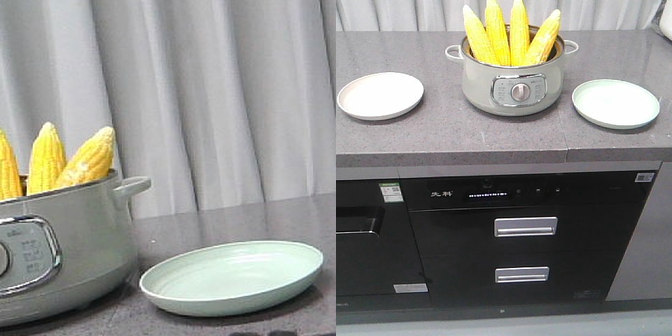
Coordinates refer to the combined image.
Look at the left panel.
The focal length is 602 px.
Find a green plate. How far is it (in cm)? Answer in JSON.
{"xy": [230, 276], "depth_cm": 68.3}
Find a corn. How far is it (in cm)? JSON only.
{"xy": [10, 162], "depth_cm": 75.9}
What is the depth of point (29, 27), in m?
1.062
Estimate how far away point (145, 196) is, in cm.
114.2
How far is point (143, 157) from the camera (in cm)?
113.4
